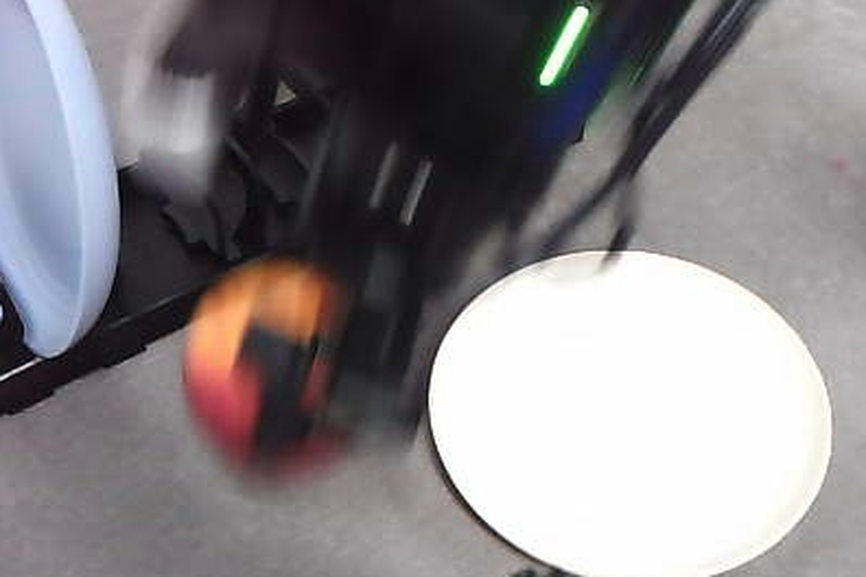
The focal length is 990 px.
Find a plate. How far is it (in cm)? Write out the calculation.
Location: (633, 420)
Edges: (431, 418), (829, 418)
Apparent span = 829 - 431 = 398 px
Actual span ≈ 20.4 cm
Distance from the camera = focal length × actual span / apparent span = 990 × 20.4 / 398 = 50.7 cm
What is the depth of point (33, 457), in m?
0.484
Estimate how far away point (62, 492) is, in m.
0.474
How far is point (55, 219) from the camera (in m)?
0.493
